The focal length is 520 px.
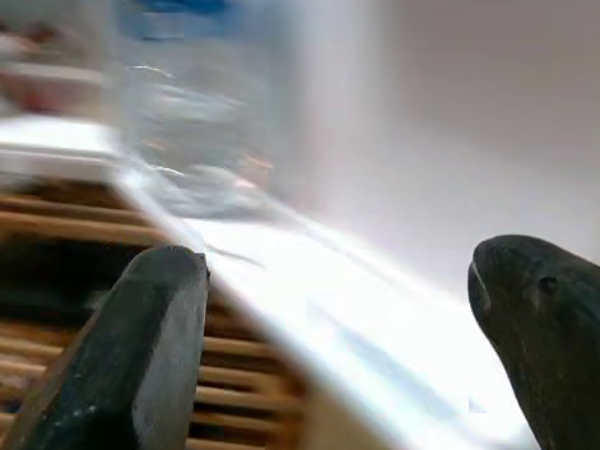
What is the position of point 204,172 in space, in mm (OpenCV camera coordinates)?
(-57, -31, 310)

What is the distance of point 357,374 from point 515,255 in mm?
129

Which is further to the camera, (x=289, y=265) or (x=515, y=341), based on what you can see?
(x=289, y=265)

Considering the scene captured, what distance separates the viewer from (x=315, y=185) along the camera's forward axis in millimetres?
308

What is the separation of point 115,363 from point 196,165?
260 mm

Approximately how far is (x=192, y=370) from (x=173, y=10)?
0.726 feet

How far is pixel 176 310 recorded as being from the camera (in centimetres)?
7.5

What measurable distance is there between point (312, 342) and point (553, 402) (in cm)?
15.2

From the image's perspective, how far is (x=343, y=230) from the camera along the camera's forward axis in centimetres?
29.3

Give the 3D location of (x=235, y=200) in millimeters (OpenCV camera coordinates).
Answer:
(-38, -14, 305)

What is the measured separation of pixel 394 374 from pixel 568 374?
13.6 centimetres

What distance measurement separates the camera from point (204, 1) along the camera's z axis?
25.2 cm

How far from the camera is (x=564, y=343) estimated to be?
69mm

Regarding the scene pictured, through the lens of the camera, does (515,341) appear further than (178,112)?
No

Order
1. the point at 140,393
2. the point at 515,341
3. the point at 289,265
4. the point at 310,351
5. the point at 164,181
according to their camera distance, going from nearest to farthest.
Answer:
the point at 140,393, the point at 515,341, the point at 310,351, the point at 289,265, the point at 164,181

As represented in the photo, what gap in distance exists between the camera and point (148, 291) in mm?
74

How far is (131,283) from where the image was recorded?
0.250 feet

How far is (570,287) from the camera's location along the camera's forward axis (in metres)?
0.071

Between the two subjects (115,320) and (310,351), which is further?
(310,351)

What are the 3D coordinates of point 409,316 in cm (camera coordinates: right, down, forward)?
(4.9, 4.1, 22.8)

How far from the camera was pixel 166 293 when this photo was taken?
7.4cm

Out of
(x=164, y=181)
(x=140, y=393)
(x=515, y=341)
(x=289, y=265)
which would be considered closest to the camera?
(x=140, y=393)
